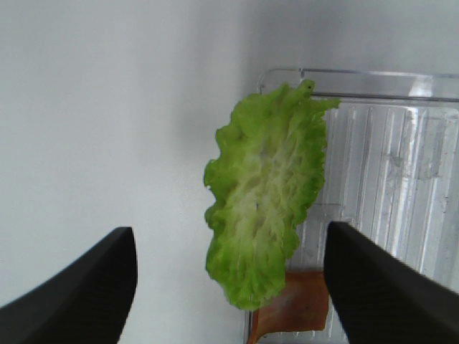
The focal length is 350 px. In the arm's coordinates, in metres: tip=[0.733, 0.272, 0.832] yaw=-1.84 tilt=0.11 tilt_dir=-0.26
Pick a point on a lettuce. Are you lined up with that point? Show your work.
Lettuce: pixel (265, 178)
Going straight down, the gripper lands at: (227, 223)
Gap right in the picture: about 0.019 m
Gap up in the picture: about 0.007 m
Picture right, in the arm's axes = (cos(yaw), sin(yaw)) = (cos(-1.84), sin(-1.84)) = (-0.266, -0.964)
Picture up, in the arm's axes = (-sin(yaw), cos(yaw)) = (0.964, -0.266)
Move = gap right * picture right + gap up * picture up = 0.019 * (-0.266, -0.964) + 0.007 * (0.964, -0.266) = (0.002, -0.020) m
New position = tip + move = (0.733, 0.272) + (0.002, -0.020) = (0.735, 0.252) m
Distance to move = sqrt(0.002^2 + (-0.020)^2) = 0.02010 m
Lined up (within 0.02 m)? 0.02010 >= 0.02, so no
